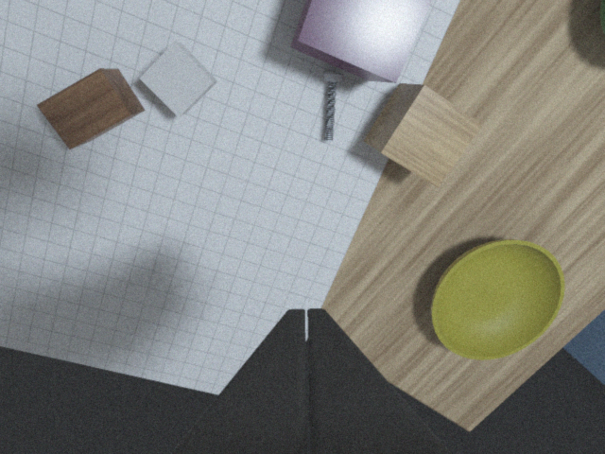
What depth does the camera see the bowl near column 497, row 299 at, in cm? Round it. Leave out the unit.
32
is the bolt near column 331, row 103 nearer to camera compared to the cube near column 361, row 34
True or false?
False.
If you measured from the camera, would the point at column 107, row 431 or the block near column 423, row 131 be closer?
block near column 423, row 131
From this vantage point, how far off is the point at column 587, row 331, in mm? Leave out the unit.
1391
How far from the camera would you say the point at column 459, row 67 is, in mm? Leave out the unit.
256
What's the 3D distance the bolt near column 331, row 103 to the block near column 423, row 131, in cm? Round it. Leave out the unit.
6
